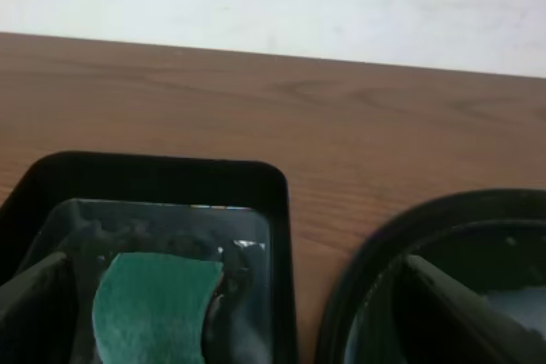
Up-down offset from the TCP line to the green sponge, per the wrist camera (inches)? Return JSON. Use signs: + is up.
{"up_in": -4.9}
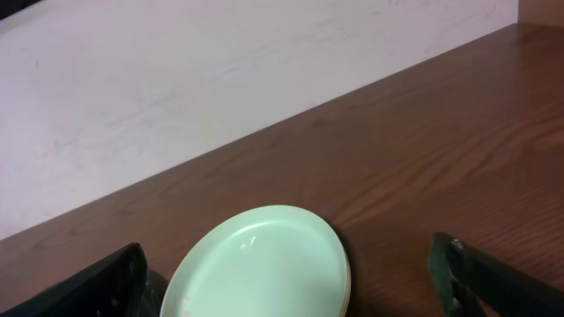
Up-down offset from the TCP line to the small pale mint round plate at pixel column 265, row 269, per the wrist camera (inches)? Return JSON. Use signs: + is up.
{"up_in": -6.4}
